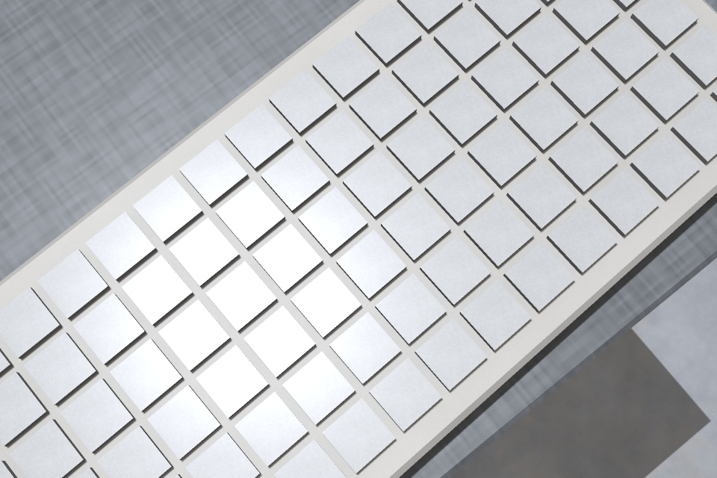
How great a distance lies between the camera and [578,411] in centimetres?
91.2

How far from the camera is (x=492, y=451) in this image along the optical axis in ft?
2.96

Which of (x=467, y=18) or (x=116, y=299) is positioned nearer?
(x=116, y=299)

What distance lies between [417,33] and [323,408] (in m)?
0.13

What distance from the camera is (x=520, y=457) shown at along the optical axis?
90.1 centimetres

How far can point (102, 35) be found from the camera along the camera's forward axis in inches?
13.22

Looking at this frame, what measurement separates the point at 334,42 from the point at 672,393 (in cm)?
71.0

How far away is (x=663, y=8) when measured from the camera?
320mm

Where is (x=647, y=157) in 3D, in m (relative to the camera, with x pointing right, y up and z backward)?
(0.095, 0.027, -0.307)

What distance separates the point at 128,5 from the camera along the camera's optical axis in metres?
0.34

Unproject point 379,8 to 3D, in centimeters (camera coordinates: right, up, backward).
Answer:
(0.7, 8.0, -32.3)

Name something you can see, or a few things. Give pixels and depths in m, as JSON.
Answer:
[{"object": "keyboard", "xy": [361, 242], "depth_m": 0.300}]

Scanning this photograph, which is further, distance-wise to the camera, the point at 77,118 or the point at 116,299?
the point at 77,118

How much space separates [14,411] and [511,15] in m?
0.21

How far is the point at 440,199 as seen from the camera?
0.30m

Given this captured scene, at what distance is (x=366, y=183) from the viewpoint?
0.999 feet

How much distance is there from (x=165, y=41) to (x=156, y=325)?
10.6 cm
